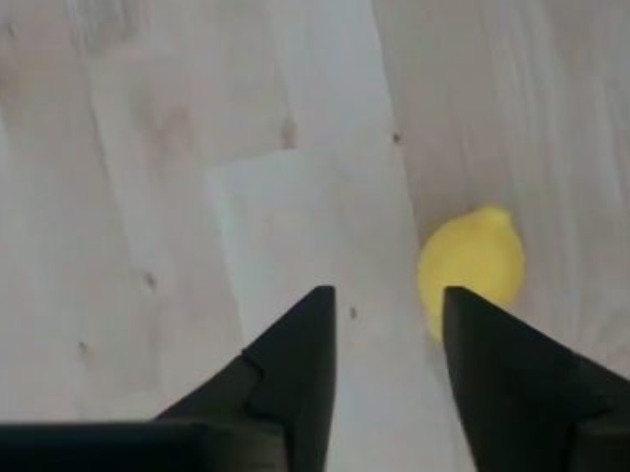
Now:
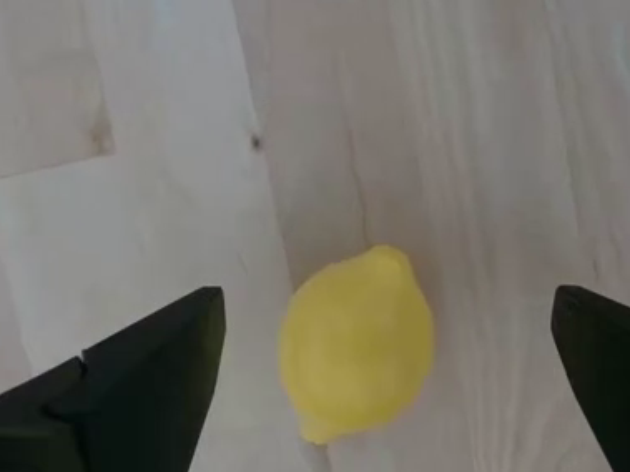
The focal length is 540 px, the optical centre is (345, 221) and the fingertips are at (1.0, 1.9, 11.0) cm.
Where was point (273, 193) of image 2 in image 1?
[407, 172]
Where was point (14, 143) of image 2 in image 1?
[227, 142]
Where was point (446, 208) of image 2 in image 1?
[526, 181]
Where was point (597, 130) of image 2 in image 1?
out of view
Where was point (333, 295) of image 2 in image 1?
[457, 238]
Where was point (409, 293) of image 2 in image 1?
[508, 236]
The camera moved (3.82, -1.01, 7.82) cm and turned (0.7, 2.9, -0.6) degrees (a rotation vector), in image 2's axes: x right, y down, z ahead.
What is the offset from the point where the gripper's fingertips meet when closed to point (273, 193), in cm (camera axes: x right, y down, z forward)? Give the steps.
Match in image 1: (407, 172)
Lens distortion: small
With the camera's turn undone = (407, 172) rotated by (-0.7, -2.9, 0.6) degrees = (380, 179)
Parallax in x = 380 − 273 = 107 px
Pixels from centre = 380 − 345 = 35 px
Depth = (focal length × move right − pixels from centre × move ahead) ÷ parallax = (540 × 3.82 − 35 × 7.82) ÷ 107 = (2062.8 − 273.7) ÷ 107 = 1789.1 ÷ 107 = 16.7 cm
Right of the camera = (x − centre x) × depth ÷ focal length = (273 − 345) × 16.7 ÷ 540 = -2.2 cm
Down from the camera = (y − centre y) × depth ÷ focal length = (193 − 221) × 16.7 ÷ 540 = -0.9 cm
Offset = (right, down, depth) − fingertips = (-2.2, -0.9, 16.7) − (1.0, 1.9, 11.0) = (-3.2, -2.8, 5.7) cm
Between the fingers? no
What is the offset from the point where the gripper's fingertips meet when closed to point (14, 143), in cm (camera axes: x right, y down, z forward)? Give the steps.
Match in image 1: (227, 142)
Lens distortion: small
With the camera's turn undone = (227, 142) rotated by (-0.7, -2.9, 0.6) degrees = (199, 146)
Parallax in x = 199 − 14 = 185 px
Pixels from centre = 199 − 345 = -146 px
Depth = (focal length × move right − pixels from centre × move ahead) ÷ parallax = (540 × 3.82 − (-146) × 7.82) ÷ 185 = (2062.8 − (-1141.72)) ÷ 185 = 3204.52 ÷ 185 = 17.3 cm
Right of the camera = (x − centre x) × depth ÷ focal length = (14 − 345) × 17.3 ÷ 540 = -10.6 cm
Down from the camera = (y − centre y) × depth ÷ focal length = (143 − 221) × 17.3 ÷ 540 = -2.5 cm
Offset = (right, down, depth) − fingertips = (-10.6, -2.5, 17.3) − (1.0, 1.9, 11.0) = (-11.6, -4.4, 6.3) cm
Between the fingers? no
